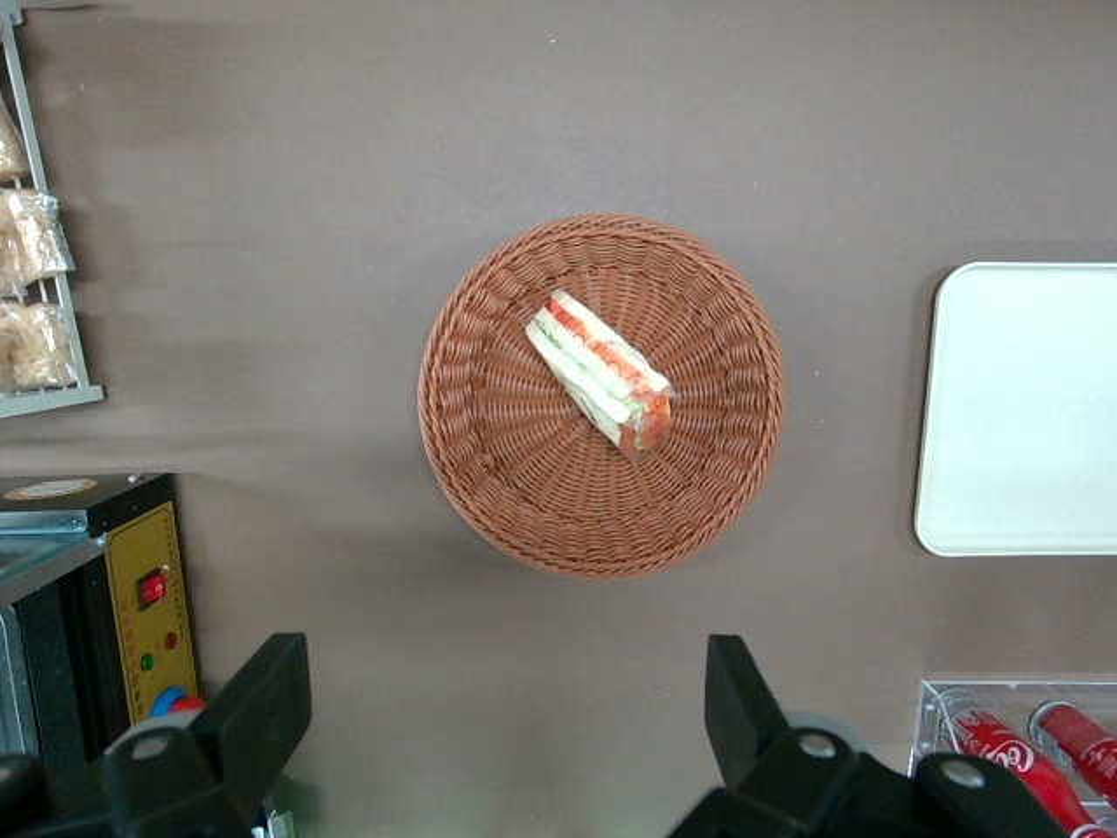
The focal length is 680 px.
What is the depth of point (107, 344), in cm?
57.4
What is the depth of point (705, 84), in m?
0.56
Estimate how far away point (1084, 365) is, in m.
0.60
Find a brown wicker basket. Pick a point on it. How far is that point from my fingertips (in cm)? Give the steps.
Where the fingertips would meet: at (513, 645), depth ≈ 16.3 cm
Brown wicker basket: at (529, 472), depth ≈ 58.8 cm
Forward = object depth - fingertip depth = 58.8 - 16.3 = 42.5 cm
Right of the fingertips ≈ -1.7 cm
Down from the fingertips ≈ -1.4 cm
Distance = sqrt(forward^2 + right^2 + down^2) = sqrt(42.5^2 + (-1.7)^2 + (-1.4)^2) = 42.6 cm
